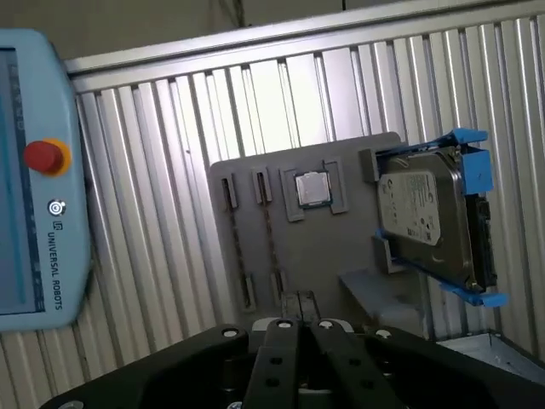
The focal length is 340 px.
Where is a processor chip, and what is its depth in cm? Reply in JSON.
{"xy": [312, 190], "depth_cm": 34.9}
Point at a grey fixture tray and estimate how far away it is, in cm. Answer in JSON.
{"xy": [341, 256], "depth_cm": 36.6}
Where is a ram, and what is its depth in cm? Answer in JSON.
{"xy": [268, 239], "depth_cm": 36.1}
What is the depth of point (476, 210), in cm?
21.8
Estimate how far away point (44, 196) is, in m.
0.33
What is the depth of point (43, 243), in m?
0.33
